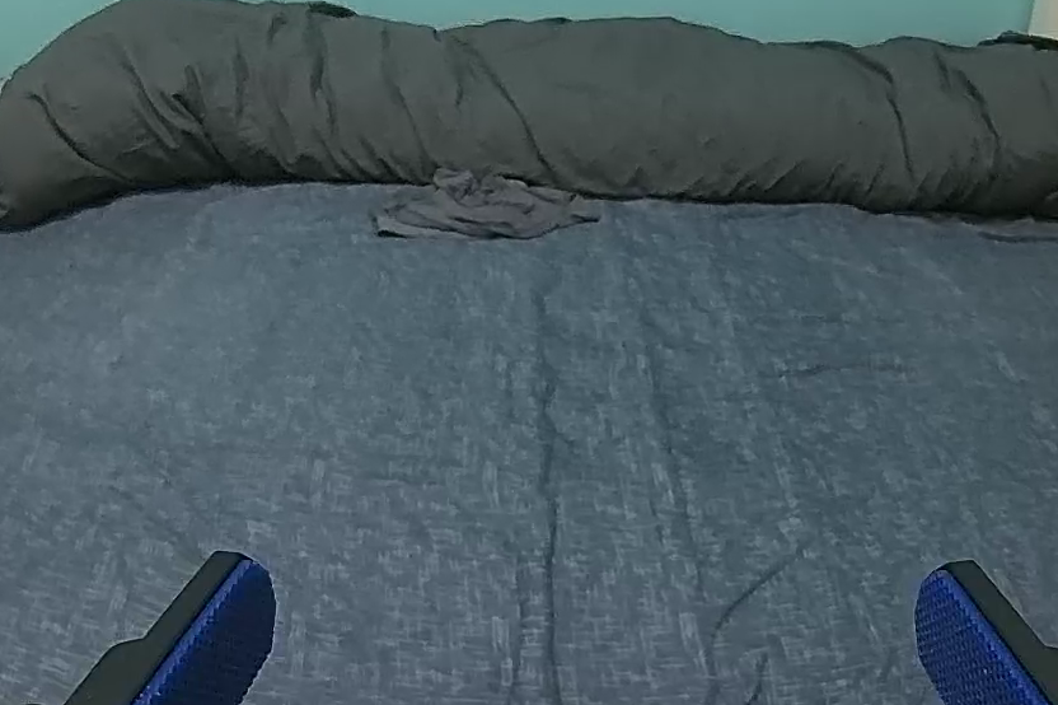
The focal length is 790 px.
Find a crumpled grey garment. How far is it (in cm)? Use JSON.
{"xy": [483, 209], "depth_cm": 96.4}
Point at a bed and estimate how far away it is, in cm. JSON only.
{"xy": [590, 425], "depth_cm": 67.6}
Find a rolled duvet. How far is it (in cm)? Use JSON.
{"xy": [566, 122], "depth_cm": 100.9}
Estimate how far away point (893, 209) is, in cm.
106.3
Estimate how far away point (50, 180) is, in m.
0.832
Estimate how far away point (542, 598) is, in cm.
51.8
